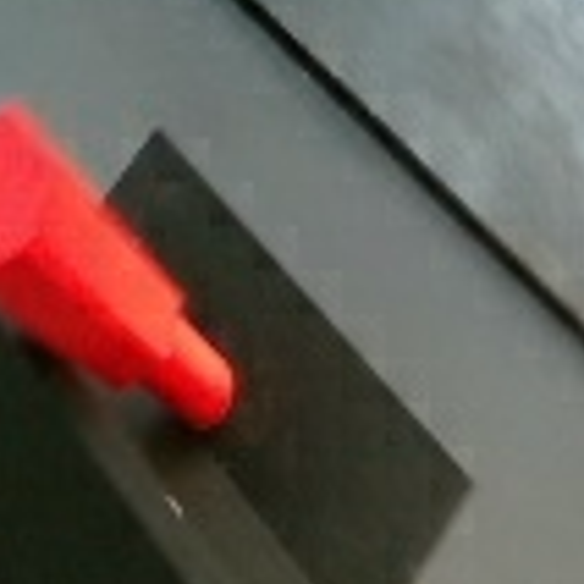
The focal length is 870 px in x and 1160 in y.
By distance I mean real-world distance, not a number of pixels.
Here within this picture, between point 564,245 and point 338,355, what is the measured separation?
0.541 feet

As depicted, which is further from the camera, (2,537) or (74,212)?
(2,537)

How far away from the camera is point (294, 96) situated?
39.1cm

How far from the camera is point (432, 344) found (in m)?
0.309

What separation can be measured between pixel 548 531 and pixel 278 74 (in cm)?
20.4

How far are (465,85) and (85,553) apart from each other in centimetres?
26.5

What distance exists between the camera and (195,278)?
0.799ft

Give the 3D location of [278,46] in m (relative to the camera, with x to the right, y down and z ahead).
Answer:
(-0.006, -0.089, 0.417)

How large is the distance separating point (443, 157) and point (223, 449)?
183mm

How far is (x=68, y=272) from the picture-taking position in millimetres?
151

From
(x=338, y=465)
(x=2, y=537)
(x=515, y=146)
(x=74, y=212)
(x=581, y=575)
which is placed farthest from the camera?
(x=515, y=146)

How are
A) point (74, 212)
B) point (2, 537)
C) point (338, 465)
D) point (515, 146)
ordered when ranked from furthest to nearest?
point (515, 146) > point (338, 465) > point (2, 537) > point (74, 212)

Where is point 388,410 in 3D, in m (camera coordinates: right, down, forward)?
(0.025, 0.022, 0.220)

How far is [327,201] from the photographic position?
34.6 centimetres

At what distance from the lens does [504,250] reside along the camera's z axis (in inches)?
14.25

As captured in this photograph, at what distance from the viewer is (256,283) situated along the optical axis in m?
0.238

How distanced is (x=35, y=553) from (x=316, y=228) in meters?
0.170

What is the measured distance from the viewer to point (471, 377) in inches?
12.06

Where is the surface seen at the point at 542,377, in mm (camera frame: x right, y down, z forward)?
(96, 24, 323)

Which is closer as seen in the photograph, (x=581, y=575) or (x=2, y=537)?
(x=2, y=537)

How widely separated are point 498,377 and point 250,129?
12.6 cm

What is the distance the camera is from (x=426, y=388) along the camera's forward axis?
11.55 inches
